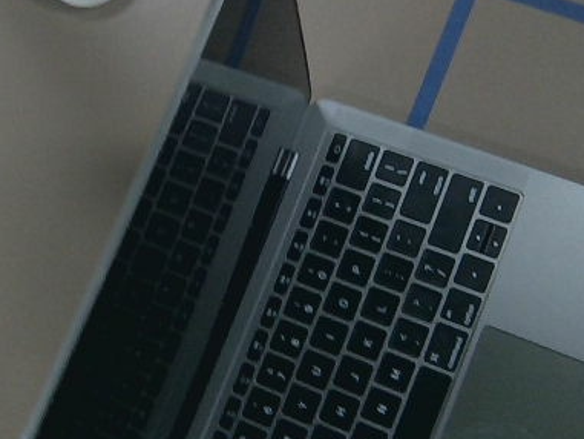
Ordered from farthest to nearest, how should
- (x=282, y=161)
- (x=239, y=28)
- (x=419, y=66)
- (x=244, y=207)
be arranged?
(x=419, y=66), (x=282, y=161), (x=244, y=207), (x=239, y=28)

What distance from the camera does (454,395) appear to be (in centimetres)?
36.1

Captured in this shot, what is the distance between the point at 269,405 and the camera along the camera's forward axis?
0.360m

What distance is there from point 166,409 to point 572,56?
27.8cm

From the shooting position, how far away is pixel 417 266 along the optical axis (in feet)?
1.208

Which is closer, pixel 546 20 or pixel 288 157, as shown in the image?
pixel 288 157

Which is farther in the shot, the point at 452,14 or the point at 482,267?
the point at 452,14

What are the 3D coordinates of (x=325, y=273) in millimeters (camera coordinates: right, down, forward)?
(17, 28, 367)

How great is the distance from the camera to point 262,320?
0.365m

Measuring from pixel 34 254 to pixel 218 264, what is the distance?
0.392 ft

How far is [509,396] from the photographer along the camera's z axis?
1.186 feet

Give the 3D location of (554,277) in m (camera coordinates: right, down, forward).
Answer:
(0.131, 0.029, 0.369)

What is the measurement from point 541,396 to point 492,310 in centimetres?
4.7

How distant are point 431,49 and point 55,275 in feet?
0.778

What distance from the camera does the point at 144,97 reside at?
1.278ft

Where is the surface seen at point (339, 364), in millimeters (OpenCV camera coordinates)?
(24, 73, 362)

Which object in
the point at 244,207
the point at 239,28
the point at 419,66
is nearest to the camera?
the point at 239,28

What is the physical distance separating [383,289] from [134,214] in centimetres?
16.6

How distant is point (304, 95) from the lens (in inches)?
14.47

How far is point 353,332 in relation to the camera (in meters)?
0.364

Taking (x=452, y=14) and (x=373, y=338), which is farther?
(x=452, y=14)

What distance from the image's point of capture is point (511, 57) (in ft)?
1.281

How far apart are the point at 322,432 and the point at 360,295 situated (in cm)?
7.0
